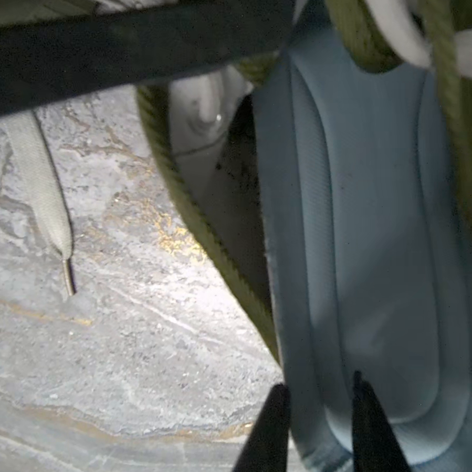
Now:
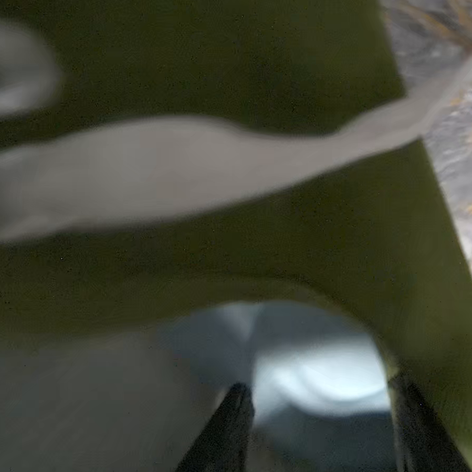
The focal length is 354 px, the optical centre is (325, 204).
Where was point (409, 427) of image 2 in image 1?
on the gripper
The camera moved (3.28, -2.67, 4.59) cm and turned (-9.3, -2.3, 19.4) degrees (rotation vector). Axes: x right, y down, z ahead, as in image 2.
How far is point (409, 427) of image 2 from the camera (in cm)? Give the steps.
Match in image 1: it moves with the camera, so can't triangulate
Estimated depth ≈ 8.1 cm
